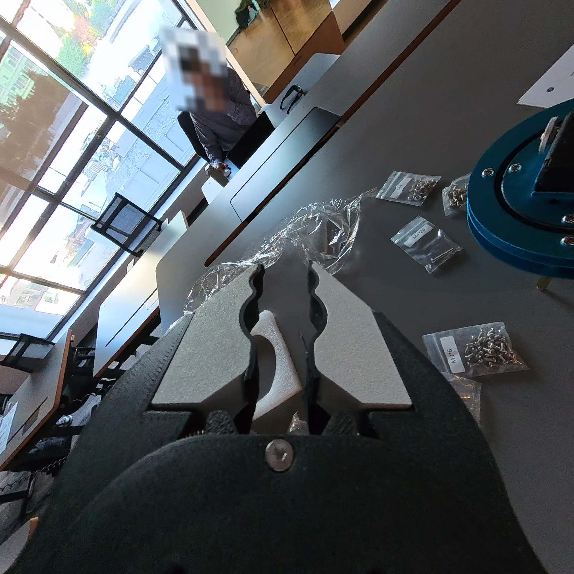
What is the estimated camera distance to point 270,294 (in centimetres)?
36.3

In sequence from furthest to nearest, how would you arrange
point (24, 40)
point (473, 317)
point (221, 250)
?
point (24, 40), point (221, 250), point (473, 317)

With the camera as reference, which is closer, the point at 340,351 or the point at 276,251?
the point at 340,351

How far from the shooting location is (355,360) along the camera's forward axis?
0.075m

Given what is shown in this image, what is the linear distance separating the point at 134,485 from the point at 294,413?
25.4 cm

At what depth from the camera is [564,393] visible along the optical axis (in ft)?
0.552

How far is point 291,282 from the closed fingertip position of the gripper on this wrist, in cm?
19.4

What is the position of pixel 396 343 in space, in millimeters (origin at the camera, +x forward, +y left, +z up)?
(81, -37, -19)

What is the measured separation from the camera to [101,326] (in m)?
2.025

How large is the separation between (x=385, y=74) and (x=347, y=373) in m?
0.524

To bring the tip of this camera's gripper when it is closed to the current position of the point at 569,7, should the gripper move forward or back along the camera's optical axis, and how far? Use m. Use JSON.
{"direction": "forward", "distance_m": 0.108}

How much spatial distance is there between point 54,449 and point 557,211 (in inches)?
166.18

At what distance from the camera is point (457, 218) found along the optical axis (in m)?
0.250

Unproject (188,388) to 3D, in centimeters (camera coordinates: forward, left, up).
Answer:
(6.7, 2.8, -2.8)

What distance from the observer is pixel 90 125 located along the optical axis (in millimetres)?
2540

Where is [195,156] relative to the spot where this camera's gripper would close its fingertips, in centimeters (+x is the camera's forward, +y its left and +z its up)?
(294.1, 116.9, 165.8)

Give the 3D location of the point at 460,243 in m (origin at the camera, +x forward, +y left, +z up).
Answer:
(0.240, -0.173, 0.043)

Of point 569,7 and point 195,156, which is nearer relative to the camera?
point 569,7

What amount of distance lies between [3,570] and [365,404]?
1994 millimetres

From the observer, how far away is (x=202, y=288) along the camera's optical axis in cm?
44.8

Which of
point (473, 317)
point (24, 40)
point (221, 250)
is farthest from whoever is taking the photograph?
point (24, 40)

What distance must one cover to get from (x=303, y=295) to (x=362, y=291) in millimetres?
80

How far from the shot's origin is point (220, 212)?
54.2 cm

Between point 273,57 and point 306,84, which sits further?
point 273,57

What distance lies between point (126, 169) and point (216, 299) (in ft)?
12.132

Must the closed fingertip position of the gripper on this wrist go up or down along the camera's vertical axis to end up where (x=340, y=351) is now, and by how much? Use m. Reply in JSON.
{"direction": "down", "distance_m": 0.035}

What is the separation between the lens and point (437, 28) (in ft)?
1.185
